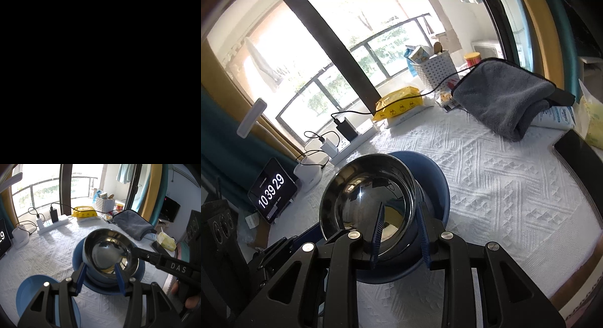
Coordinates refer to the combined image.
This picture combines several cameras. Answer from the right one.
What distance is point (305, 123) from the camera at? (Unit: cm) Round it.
182
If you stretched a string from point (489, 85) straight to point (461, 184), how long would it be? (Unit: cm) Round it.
23
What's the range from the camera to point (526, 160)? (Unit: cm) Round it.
17
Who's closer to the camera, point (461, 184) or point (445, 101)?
point (461, 184)
